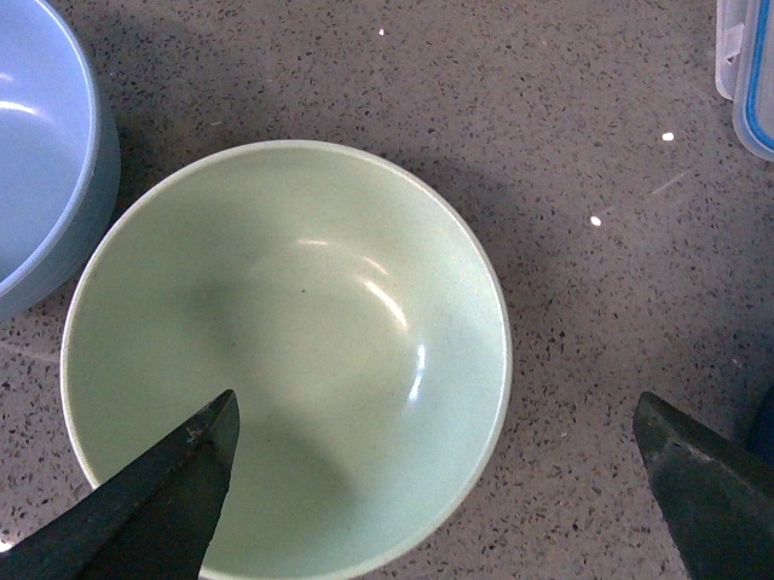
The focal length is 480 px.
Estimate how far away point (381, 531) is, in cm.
14.5
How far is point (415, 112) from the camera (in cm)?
21.9
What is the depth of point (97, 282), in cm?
14.4
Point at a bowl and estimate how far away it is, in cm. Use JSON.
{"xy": [294, 274], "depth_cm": 20.1}
